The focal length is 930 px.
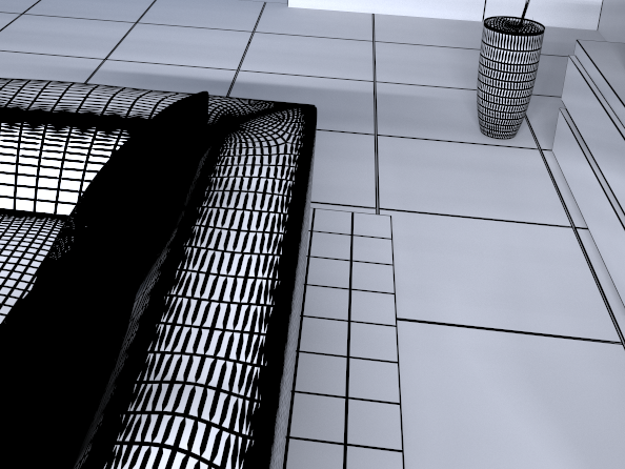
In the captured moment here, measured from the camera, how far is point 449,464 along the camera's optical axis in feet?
6.59

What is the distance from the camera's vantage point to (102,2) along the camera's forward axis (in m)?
4.87

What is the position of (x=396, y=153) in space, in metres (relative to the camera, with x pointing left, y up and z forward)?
(-0.30, 0.29, 3.37)

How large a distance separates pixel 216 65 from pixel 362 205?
4.59 feet

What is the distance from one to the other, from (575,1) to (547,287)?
2.78 meters

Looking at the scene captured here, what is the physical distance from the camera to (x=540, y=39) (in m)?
3.33

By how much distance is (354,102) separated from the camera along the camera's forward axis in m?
3.79

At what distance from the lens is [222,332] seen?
1387 millimetres

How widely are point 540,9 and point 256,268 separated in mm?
3866

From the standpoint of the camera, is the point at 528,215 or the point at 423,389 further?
the point at 528,215

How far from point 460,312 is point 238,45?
2272 millimetres

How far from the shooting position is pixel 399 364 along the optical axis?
7.49 ft

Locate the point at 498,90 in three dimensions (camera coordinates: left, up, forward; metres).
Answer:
(-0.68, 0.52, 3.40)

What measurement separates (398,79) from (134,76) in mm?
1158

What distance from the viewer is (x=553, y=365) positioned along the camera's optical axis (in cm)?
234

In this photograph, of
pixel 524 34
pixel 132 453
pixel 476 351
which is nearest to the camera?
pixel 132 453

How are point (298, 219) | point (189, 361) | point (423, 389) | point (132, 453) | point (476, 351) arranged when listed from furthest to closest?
point (476, 351) > point (423, 389) > point (298, 219) > point (189, 361) > point (132, 453)

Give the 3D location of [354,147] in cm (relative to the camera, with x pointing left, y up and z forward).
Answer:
(-15, 32, 338)

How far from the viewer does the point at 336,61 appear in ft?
13.9

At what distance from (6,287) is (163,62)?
7.71ft

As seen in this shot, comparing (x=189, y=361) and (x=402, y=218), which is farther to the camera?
(x=402, y=218)

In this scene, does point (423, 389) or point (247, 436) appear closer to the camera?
point (247, 436)

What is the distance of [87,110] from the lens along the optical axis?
208 centimetres
